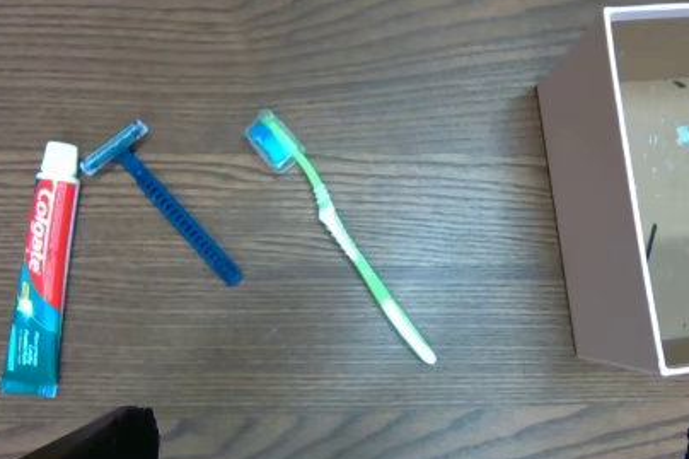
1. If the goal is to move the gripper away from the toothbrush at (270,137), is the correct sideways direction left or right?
Right
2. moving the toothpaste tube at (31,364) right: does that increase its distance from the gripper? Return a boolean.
False
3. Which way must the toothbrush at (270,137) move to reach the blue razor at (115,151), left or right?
Left
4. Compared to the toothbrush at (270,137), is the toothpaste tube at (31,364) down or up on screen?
Down
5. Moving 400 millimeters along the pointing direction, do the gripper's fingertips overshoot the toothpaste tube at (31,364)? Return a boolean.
True
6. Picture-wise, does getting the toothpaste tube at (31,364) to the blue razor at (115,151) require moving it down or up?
Up
